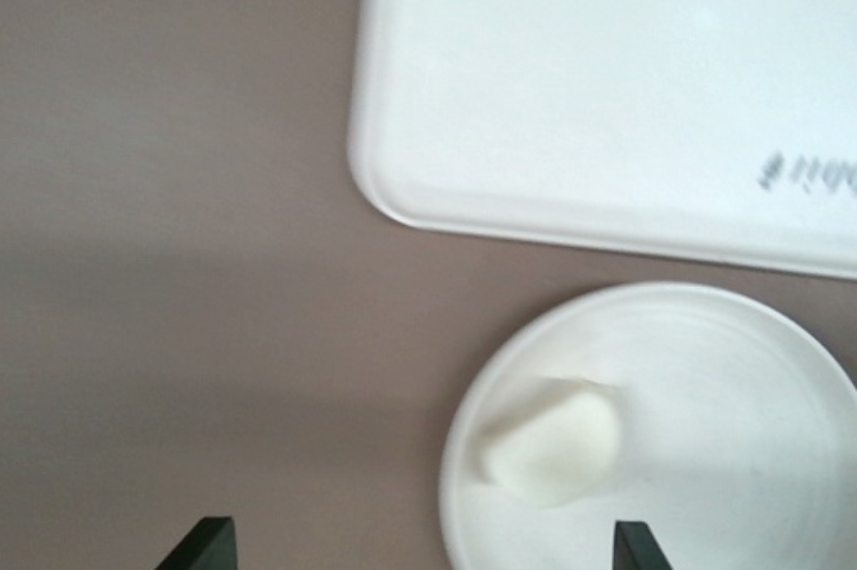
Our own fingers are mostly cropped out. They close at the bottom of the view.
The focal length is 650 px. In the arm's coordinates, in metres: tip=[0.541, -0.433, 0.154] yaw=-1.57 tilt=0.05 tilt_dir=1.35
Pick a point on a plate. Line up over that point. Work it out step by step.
Plate: pixel (748, 465)
Going straight down, the gripper lands at: (458, 416)
Offset right in the picture ≈ 0.141 m
Offset up in the picture ≈ -0.025 m
Picture right, in the arm's axes = (cos(yaw), sin(yaw)) = (cos(-1.57), sin(-1.57)) = (0.001, -1.000)
Picture up, in the arm's axes = (-sin(yaw), cos(yaw)) = (1.000, 0.001)
Move = offset right * picture right + offset up * picture up = 0.141 * (0.001, -1.000) + (-0.025) * (1.000, 0.001) = (-0.025, -0.141) m
Goal = tip + move = (0.541, -0.433) + (-0.025, -0.141) = (0.516, -0.574) m
Distance to move = sqrt((-0.025)^2 + (-0.141)^2) = 0.143 m
Lined up already (within 0.02 m)? 0.143 >= 0.02, so no
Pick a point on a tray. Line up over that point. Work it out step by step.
Tray: pixel (737, 84)
Going straight down, the gripper lands at: (458, 416)
Offset right in the picture ≈ 0.131 m
Offset up in the picture ≈ 0.154 m
Picture right, in the arm's axes = (cos(yaw), sin(yaw)) = (cos(-1.57), sin(-1.57)) = (0.001, -1.000)
Picture up, in the arm's axes = (-sin(yaw), cos(yaw)) = (1.000, 0.001)
Move = offset right * picture right + offset up * picture up = 0.131 * (0.001, -1.000) + 0.154 * (1.000, 0.001) = (0.154, -0.131) m
Goal = tip + move = (0.541, -0.433) + (0.154, -0.131) = (0.695, -0.564) m
Distance to move = sqrt(0.154^2 + (-0.131)^2) = 0.202 m
Lined up already (within 0.02 m)? 0.202 >= 0.02, so no
